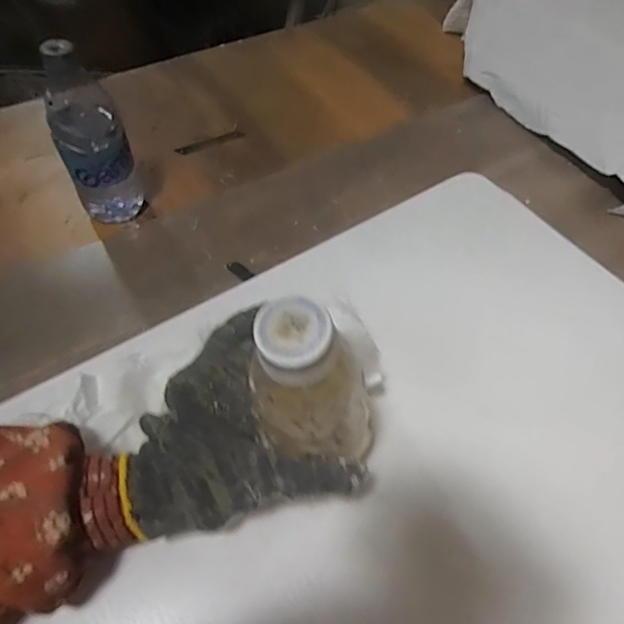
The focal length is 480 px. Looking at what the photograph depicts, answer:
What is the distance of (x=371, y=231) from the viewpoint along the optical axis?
1.354ft

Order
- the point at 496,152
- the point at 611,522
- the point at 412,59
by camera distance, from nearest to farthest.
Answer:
1. the point at 611,522
2. the point at 496,152
3. the point at 412,59

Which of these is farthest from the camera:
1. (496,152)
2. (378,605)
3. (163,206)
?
(496,152)

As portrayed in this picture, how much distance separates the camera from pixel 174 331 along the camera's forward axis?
35.2 cm

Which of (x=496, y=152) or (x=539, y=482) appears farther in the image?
(x=496, y=152)

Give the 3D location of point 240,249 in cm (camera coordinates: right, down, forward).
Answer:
(-7.9, -6.9, 52.5)

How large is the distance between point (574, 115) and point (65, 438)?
0.707 metres

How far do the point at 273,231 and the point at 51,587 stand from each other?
396mm

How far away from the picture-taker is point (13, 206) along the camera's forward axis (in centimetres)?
54.9

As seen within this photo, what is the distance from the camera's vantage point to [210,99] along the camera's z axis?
0.647 metres

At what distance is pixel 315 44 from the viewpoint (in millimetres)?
768

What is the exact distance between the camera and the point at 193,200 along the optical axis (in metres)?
0.561

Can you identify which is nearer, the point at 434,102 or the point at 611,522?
the point at 611,522

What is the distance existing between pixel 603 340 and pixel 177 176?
49.4 cm

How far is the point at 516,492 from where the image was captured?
31.6cm

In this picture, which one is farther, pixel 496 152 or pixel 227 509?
pixel 496 152

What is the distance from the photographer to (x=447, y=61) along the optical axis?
770 mm

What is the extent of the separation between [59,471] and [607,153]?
690 mm

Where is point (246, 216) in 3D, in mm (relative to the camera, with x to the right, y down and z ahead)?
(-75, -109, 545)

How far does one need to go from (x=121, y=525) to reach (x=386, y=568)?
152 mm

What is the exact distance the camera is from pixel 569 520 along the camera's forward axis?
0.307 metres

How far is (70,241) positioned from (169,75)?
0.995 feet

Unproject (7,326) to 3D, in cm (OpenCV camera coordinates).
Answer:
(-36.1, 1.7, 56.5)
